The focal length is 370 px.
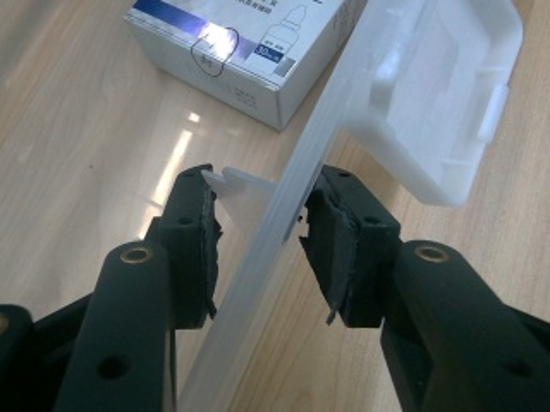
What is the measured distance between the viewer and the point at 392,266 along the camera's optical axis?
0.08 metres

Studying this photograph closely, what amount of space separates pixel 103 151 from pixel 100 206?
3.1cm

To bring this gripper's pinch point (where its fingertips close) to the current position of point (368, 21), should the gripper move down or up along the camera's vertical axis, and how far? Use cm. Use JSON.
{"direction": "up", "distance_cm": 4.2}

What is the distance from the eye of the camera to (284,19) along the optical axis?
15.9 centimetres

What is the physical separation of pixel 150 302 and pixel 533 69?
205mm

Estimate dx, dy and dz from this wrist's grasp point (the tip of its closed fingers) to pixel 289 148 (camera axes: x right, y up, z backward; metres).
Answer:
(0.008, 0.030, -0.070)

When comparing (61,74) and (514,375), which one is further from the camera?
(61,74)

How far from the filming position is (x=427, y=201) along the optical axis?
116 mm

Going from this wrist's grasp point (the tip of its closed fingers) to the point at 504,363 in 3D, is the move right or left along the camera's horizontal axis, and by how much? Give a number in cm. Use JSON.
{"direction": "right", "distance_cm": 3.2}

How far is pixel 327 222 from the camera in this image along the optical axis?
3.54 inches

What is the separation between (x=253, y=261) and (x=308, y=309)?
3.43 inches

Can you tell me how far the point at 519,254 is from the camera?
161 mm

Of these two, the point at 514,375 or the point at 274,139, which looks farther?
the point at 274,139

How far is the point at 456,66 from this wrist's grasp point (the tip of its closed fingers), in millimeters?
73

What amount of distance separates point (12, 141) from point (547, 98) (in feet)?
0.89

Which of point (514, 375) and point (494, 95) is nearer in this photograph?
point (514, 375)

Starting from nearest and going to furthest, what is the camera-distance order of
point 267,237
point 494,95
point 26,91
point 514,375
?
1. point 514,375
2. point 267,237
3. point 494,95
4. point 26,91

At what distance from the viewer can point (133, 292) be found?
61 mm

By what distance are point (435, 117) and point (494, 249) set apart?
0.08 m

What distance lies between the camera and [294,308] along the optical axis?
0.16 m

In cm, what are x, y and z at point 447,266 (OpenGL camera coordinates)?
(3.1, -1.1, -7.1)

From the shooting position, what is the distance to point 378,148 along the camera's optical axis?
9.7 centimetres

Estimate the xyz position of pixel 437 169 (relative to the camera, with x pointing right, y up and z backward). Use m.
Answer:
(0.046, 0.011, -0.111)

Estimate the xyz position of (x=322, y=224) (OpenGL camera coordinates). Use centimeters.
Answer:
(1.1, -0.4, -9.3)

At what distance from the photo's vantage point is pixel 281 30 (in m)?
0.16

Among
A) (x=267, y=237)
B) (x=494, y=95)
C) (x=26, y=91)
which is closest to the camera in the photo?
(x=267, y=237)
